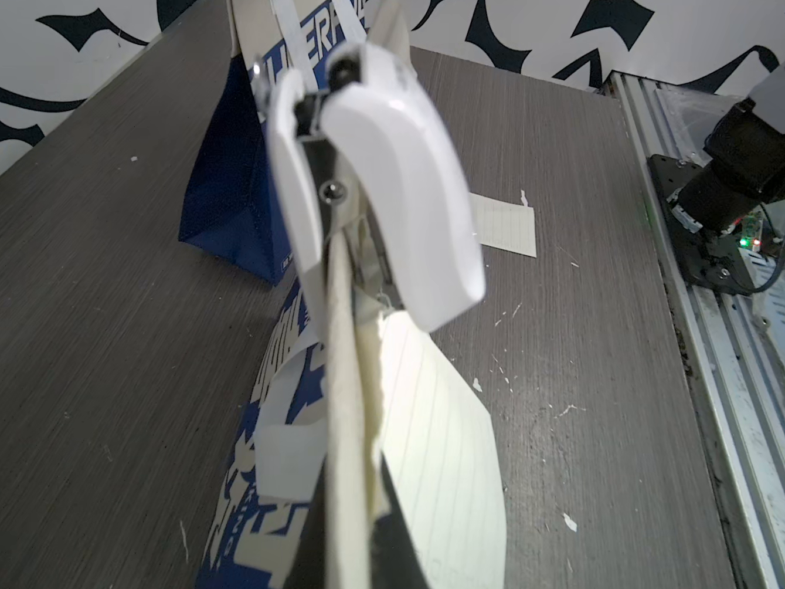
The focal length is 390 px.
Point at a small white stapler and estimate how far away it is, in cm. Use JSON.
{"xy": [364, 164], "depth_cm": 6.4}
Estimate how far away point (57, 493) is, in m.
0.263
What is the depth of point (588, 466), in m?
0.309
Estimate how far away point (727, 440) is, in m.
0.333
